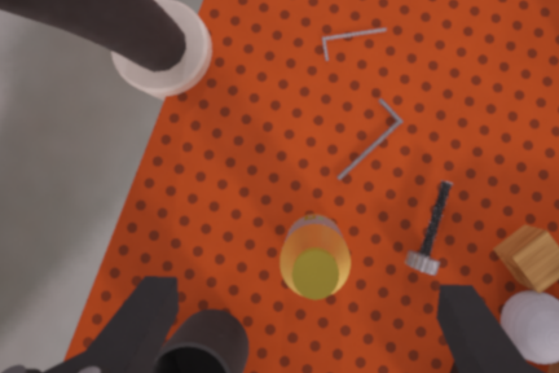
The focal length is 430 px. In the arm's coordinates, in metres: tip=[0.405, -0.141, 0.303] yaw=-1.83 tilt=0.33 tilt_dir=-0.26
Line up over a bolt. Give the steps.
Bolt: pixel (430, 236)
Where the gripper would land: (310, 211)
Offset right in the picture ≈ 0.107 m
Offset up in the picture ≈ -0.018 m
Picture right, in the arm's axes = (cos(yaw), sin(yaw)) = (cos(-1.83), sin(-1.83)) = (-0.256, -0.967)
Picture up, in the arm's axes = (-sin(yaw), cos(yaw)) = (0.967, -0.256)
Move = offset right * picture right + offset up * picture up = 0.107 * (-0.256, -0.967) + (-0.018) * (0.967, -0.256) = (-0.045, -0.099) m
Target = tip + move = (0.405, -0.141) + (-0.045, -0.099) = (0.360, -0.240) m
Distance to move = sqrt((-0.045)^2 + (-0.099)^2) = 0.109 m
Lined up to begin with (within 0.02 m)? 0.109 >= 0.02, so no
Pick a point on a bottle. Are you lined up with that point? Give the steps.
Bottle: pixel (315, 260)
Where the gripper would land: (310, 211)
Offset right in the picture ≈ 0.003 m
Offset up in the picture ≈ -0.019 m
Picture right, in the arm's axes = (cos(yaw), sin(yaw)) = (cos(-1.83), sin(-1.83)) = (-0.256, -0.967)
Picture up, in the arm's axes = (-sin(yaw), cos(yaw)) = (0.967, -0.256)
Move = offset right * picture right + offset up * picture up = 0.003 * (-0.256, -0.967) + (-0.019) * (0.967, -0.256) = (-0.019, 0.002) m
Target = tip + move = (0.405, -0.141) + (-0.019, 0.002) = (0.386, -0.139) m
Distance to move = sqrt((-0.019)^2 + 0.002^2) = 0.019 m
Lined up (within 0.02 m)? 0.019 < 0.02, so yes
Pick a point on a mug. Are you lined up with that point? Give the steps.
Mug: pixel (210, 337)
Where the gripper would land: (310, 211)
Offset right in the picture ≈ -0.076 m
Offset up in the picture ≈ -0.093 m
Picture right, in the arm's axes = (cos(yaw), sin(yaw)) = (cos(-1.83), sin(-1.83)) = (-0.256, -0.967)
Picture up, in the arm's axes = (-sin(yaw), cos(yaw)) = (0.967, -0.256)
Move = offset right * picture right + offset up * picture up = -0.076 * (-0.256, -0.967) + (-0.093) * (0.967, -0.256) = (-0.070, 0.097) m
Target = tip + move = (0.405, -0.141) + (-0.070, 0.097) = (0.335, -0.044) m
Distance to move = sqrt((-0.070)^2 + 0.097^2) = 0.120 m
Lined up (within 0.02 m)? 0.120 >= 0.02, so no
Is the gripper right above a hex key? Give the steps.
Hex key: pixel (377, 141)
Where the gripper would land: (310, 211)
Offset right in the picture ≈ 0.061 m
Offset up in the picture ≈ 0.067 m
Picture right, in the arm's axes = (cos(yaw), sin(yaw)) = (cos(-1.83), sin(-1.83)) = (-0.256, -0.967)
Picture up, in the arm's axes = (-sin(yaw), cos(yaw)) = (0.967, -0.256)
Move = offset right * picture right + offset up * picture up = 0.061 * (-0.256, -0.967) + 0.067 * (0.967, -0.256) = (0.049, -0.076) m
Target = tip + move = (0.405, -0.141) + (0.049, -0.076) = (0.454, -0.217) m
Distance to move = sqrt(0.049^2 + (-0.076)^2) = 0.090 m
Lined up (within 0.02 m)? 0.090 >= 0.02, so no
